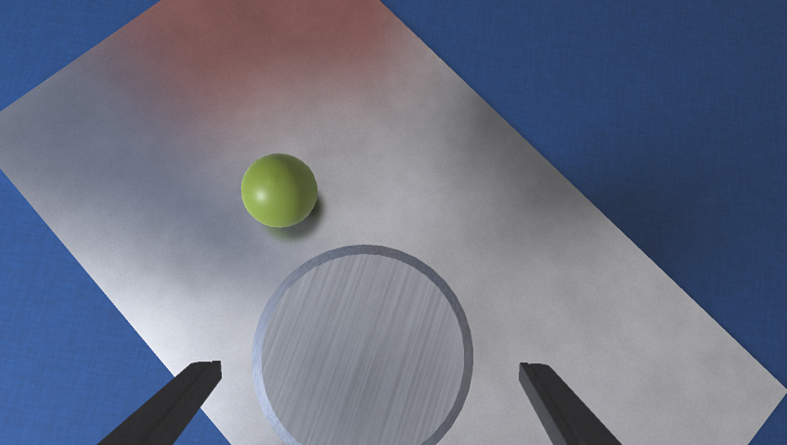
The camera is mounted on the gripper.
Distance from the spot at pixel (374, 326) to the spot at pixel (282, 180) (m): 0.111
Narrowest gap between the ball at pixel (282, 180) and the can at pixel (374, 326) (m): 0.037
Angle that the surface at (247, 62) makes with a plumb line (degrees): 90
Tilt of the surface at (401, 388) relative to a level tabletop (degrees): 0
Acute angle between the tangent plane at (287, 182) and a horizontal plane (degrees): 21
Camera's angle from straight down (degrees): 13
